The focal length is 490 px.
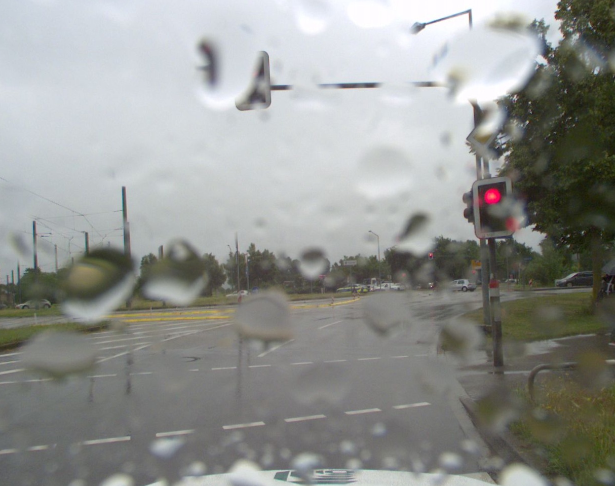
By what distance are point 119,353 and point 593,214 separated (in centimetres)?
1626

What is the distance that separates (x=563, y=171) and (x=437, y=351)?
881 centimetres

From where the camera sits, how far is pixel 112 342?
13.1 meters

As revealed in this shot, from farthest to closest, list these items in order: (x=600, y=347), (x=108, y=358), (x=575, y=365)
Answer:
1. (x=108, y=358)
2. (x=600, y=347)
3. (x=575, y=365)

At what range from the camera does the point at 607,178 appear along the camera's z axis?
1603 centimetres

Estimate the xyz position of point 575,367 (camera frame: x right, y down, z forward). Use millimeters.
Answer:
(2930, 1354, 5264)

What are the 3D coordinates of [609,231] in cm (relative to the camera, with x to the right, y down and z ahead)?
(1341, -41, 2191)

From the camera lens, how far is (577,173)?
48.5 feet

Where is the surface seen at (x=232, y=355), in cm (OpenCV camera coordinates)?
(-316, 474, 2041)

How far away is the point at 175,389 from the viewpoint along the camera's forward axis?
23.2 feet

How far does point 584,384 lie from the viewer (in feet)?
16.3

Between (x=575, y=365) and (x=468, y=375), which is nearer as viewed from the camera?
(x=575, y=365)

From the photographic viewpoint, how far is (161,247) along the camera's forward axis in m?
32.2

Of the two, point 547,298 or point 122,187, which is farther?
point 122,187

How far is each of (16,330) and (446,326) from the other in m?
13.4

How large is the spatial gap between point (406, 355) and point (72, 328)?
11.4 metres

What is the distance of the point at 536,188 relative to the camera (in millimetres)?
16261

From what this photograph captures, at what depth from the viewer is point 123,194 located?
35301 millimetres

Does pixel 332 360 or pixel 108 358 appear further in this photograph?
pixel 108 358

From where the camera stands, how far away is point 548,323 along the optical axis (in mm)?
14641

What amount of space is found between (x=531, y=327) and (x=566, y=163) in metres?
5.64

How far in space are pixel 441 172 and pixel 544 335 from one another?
5.52m

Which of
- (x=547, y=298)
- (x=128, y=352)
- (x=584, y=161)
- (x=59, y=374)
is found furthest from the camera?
(x=547, y=298)
